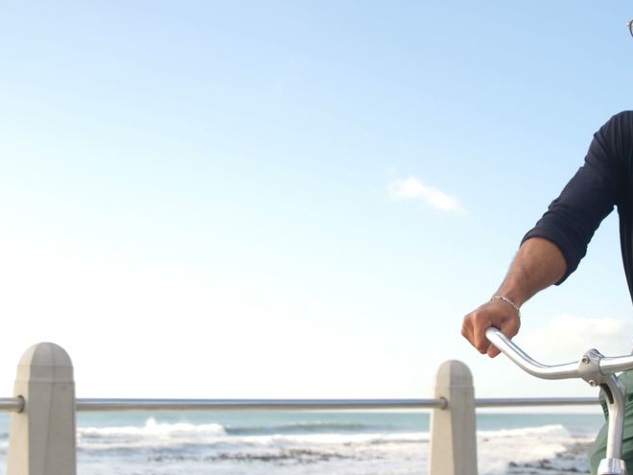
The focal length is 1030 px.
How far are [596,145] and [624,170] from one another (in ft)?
0.32

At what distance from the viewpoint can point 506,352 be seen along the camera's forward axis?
5.26ft

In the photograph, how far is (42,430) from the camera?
4132 millimetres

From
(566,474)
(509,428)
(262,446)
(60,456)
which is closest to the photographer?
(60,456)

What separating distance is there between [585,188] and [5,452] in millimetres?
25787

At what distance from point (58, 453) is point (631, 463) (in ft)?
9.18

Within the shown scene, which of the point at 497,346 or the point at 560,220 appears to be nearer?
the point at 497,346

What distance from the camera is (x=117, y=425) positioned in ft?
109

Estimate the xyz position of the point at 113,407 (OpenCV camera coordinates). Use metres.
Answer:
(-0.84, 0.71, 4.37)

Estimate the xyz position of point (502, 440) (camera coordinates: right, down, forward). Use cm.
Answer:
(630, 691, 3461)

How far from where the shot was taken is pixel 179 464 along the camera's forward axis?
2426 cm

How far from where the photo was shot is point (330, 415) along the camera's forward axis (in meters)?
38.6

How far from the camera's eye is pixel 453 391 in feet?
17.5

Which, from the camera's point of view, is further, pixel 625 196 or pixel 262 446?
pixel 262 446

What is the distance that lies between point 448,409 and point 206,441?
25.3 metres

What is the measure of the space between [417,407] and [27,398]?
2.01 m

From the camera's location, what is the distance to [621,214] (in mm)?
2241

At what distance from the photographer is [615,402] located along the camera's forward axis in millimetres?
1534

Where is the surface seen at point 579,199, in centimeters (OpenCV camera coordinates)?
(56, -8, 214)

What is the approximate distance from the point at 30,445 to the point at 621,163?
9.05ft

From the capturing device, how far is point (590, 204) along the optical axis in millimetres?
2142

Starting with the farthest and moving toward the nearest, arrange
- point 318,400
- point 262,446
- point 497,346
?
1. point 262,446
2. point 318,400
3. point 497,346

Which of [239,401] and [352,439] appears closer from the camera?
[239,401]
